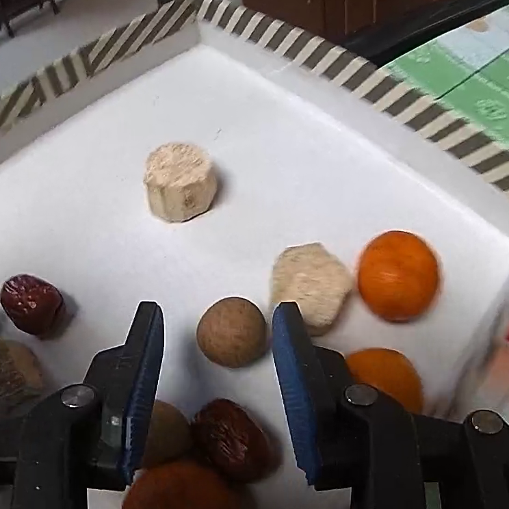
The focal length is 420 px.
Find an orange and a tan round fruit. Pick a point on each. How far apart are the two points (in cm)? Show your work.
Orange: at (397, 273), depth ≈ 12.7 cm
Tan round fruit: at (231, 331), depth ≈ 12.6 cm
Offset across the image ≈ 5.7 cm
Depth offset = 12.7 − 12.6 = 0.1 cm
Straight-line distance = √(offset across the image² + depth offset²) = √(5.7² + 0.1²) = 5.7 cm
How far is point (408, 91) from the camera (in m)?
0.161
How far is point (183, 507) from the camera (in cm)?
8.9
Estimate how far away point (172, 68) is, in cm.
24.5
